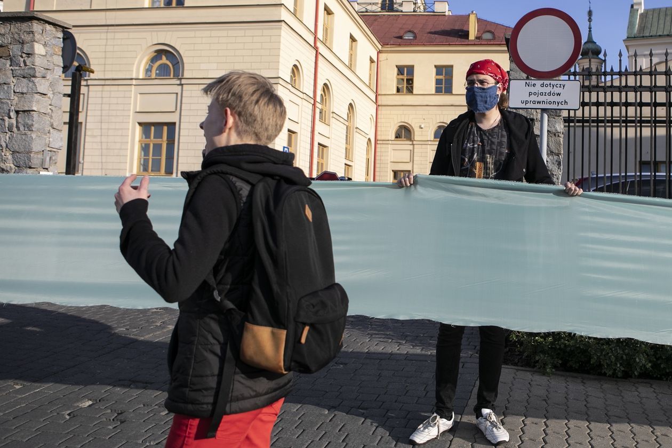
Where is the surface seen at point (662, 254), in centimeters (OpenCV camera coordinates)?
(199, 18, 415)

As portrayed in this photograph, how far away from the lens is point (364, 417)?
472cm

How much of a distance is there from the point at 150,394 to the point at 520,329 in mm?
2854

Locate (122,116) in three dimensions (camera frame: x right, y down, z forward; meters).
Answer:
(-9.98, -5.02, 31.89)

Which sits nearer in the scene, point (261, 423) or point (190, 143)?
point (261, 423)

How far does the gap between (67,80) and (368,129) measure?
19948mm

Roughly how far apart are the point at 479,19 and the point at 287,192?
5196 centimetres

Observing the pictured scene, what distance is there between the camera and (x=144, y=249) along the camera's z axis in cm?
195

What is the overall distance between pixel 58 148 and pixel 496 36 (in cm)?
4300

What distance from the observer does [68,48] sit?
416 inches

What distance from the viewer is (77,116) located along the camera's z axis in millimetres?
11328

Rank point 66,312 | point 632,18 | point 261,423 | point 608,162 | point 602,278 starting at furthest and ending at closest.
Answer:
point 632,18, point 608,162, point 66,312, point 602,278, point 261,423

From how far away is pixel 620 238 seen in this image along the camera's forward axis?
166 inches

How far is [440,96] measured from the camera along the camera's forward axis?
153 ft

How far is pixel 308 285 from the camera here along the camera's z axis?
6.64 ft

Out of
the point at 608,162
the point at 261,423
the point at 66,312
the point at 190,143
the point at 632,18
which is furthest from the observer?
the point at 632,18

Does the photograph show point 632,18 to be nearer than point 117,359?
No

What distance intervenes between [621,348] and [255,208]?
15.6 feet

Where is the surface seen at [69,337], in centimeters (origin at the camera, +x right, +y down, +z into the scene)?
(-281, 119, 720)

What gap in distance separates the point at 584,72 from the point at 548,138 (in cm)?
86

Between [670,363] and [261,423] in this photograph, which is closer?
[261,423]

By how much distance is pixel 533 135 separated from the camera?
169 inches

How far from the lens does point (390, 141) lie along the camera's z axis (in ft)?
156
